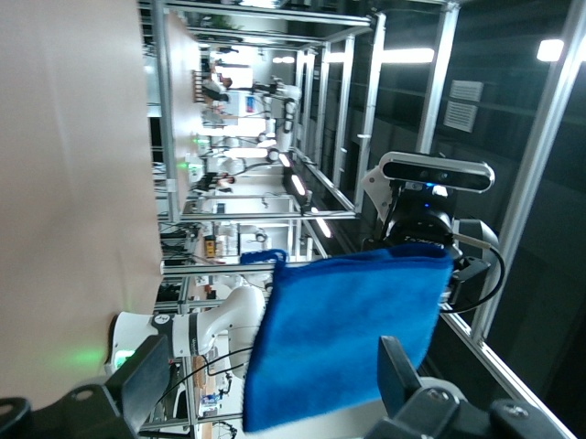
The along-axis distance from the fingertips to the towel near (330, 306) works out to 8 cm.
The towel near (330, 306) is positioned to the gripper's right.
